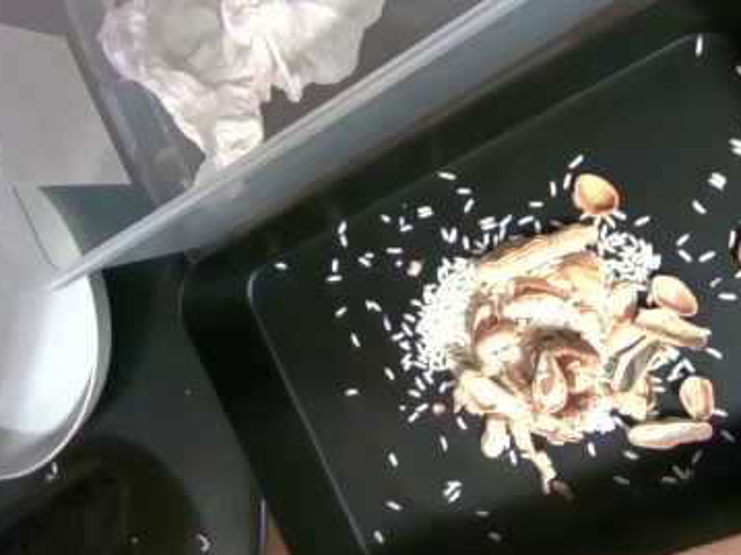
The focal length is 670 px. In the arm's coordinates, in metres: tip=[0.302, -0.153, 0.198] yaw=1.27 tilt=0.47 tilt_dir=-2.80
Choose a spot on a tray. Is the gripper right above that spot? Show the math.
Tray: pixel (688, 79)
Spot straight below the gripper: (579, 309)
Offset right in the image ~ 0.041 m
Offset up in the image ~ 0.094 m
Image right, in the arm's axes = (cos(yaw), sin(yaw)) = (cos(1.27), sin(1.27)) = (0.296, 0.955)
Image up, in the arm's axes = (-sin(yaw), cos(yaw)) = (-0.955, 0.296)
Move = offset right * image right + offset up * image up = 0.041 * (0.296, 0.955) + 0.094 * (-0.955, 0.296) = (-0.078, 0.067) m
Target = tip + move = (0.302, -0.153) + (-0.078, 0.067) = (0.224, -0.086) m
Distance to move = sqrt((-0.078)**2 + 0.067**2) = 0.103 m
Lined up (within 0.02 m)? 0.103 >= 0.02, so no
